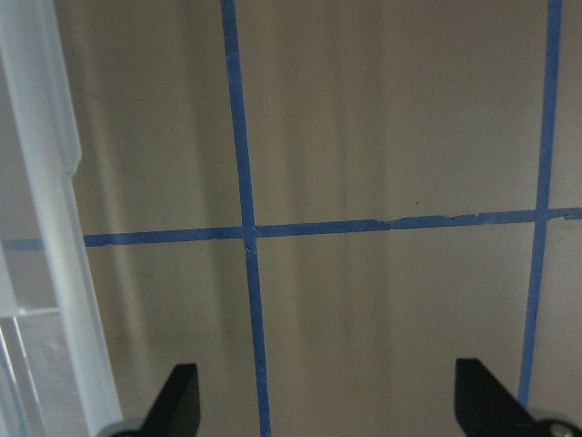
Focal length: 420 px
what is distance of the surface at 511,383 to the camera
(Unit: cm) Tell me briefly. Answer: The range from the camera to the surface at 511,383 is 38.9 cm.
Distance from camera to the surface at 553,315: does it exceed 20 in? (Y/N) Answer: N
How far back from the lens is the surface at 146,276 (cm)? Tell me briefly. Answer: From the viewpoint of this photo, the surface at 146,276 is 35.8 cm away.
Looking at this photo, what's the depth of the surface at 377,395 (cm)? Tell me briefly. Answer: Measured from the camera, the surface at 377,395 is 39.1 cm away.
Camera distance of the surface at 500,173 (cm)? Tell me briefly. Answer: From the lens, the surface at 500,173 is about 33.6 cm away.
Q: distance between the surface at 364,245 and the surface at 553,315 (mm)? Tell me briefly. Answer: Measured point to point, the surface at 364,245 and the surface at 553,315 are 182 mm apart.
